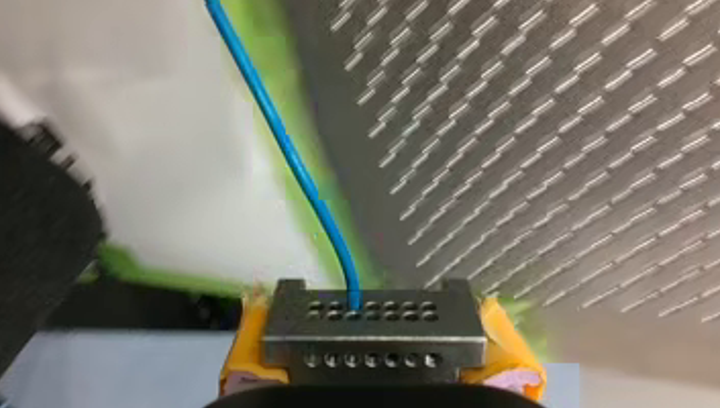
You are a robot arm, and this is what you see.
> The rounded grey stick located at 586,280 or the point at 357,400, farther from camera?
Not visible
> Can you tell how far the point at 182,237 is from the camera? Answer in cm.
52.1
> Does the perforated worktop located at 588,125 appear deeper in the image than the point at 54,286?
No
